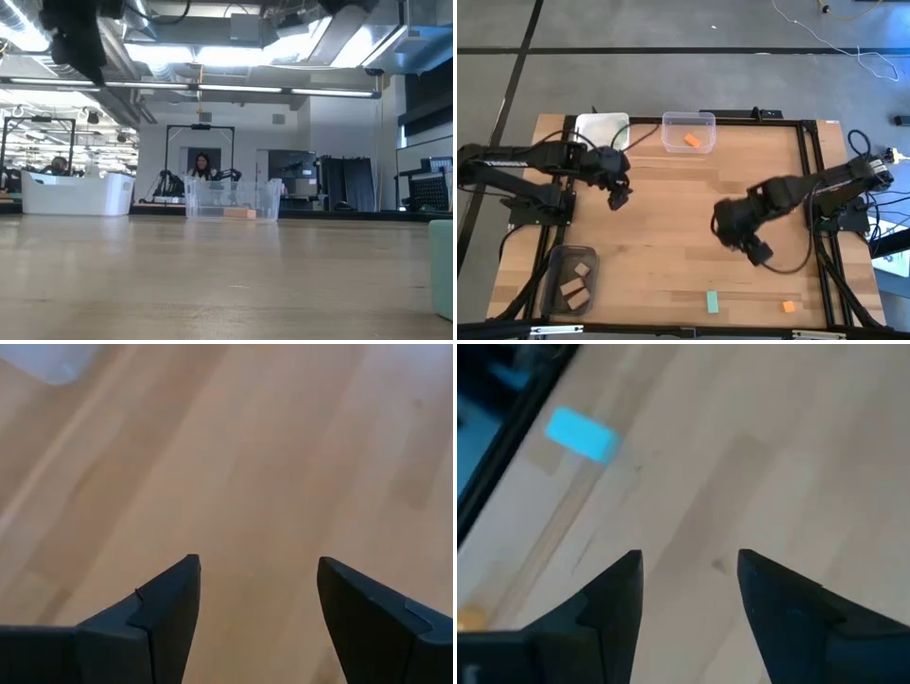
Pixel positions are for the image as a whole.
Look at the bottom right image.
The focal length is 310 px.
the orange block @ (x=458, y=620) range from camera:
11.1 inches
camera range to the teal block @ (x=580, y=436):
11.2 inches
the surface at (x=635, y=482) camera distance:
12.1 inches
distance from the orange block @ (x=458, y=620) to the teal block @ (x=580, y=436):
8.6 inches
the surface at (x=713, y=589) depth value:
11.7 inches
